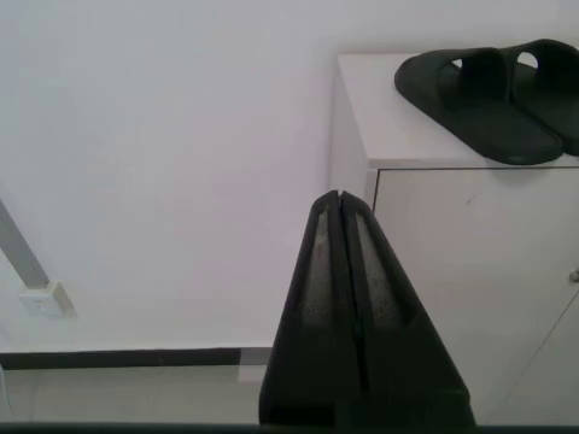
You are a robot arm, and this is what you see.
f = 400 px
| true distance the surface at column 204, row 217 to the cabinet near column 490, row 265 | 16.0 inches |
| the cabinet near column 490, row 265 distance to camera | 13.3 inches |
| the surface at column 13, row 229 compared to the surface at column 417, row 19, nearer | the surface at column 417, row 19 |
